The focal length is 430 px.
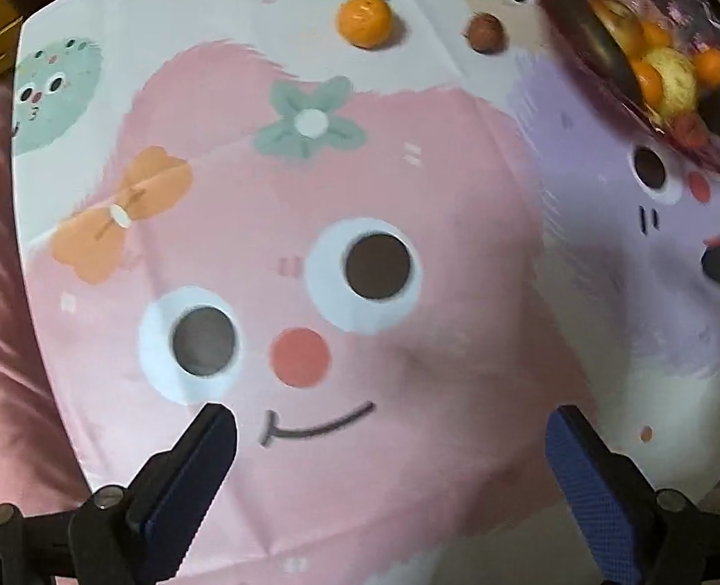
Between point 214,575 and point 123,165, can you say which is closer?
point 214,575

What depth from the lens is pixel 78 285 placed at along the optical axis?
0.777 feet

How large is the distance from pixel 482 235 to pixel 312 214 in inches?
4.23

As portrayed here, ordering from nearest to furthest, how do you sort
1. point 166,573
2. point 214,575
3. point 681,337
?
point 166,573
point 214,575
point 681,337

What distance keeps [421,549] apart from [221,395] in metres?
0.155

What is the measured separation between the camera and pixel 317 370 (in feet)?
0.797

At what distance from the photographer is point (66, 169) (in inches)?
9.70

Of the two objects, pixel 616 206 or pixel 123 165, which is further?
pixel 616 206

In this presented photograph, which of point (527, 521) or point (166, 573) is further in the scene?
point (527, 521)

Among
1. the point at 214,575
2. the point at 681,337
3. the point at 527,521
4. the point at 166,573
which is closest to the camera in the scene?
the point at 166,573

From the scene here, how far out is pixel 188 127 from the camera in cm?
25.8

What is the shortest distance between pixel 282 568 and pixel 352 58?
34.5 cm

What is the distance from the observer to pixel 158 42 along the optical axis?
26.6 centimetres

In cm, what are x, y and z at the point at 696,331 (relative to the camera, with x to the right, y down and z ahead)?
(27.3, 3.2, 26.9)

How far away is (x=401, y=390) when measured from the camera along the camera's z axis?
0.245 m

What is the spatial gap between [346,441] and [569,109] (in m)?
0.292

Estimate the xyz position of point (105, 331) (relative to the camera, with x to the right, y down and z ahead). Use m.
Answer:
(-0.161, 0.024, 0.235)

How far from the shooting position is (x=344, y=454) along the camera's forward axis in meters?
0.237

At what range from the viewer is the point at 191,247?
24.7cm

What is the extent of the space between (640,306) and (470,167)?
0.163 meters

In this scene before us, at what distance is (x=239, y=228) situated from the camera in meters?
0.251

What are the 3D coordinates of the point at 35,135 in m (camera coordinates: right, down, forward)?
(-0.256, -0.122, 0.247)

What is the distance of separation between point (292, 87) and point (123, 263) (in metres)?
0.161
